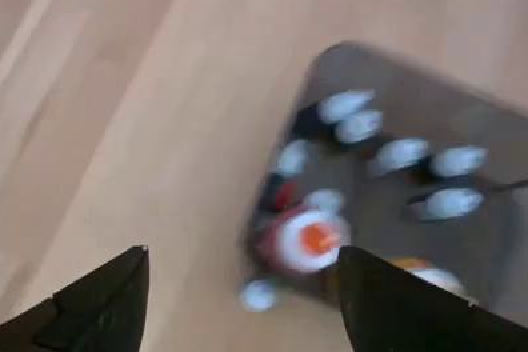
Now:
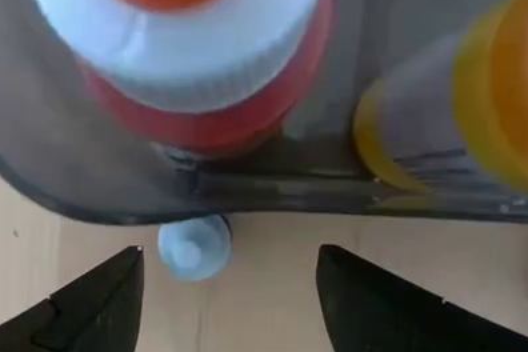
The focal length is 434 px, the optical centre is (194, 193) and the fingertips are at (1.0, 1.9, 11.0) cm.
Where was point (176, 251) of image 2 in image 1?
[250, 297]
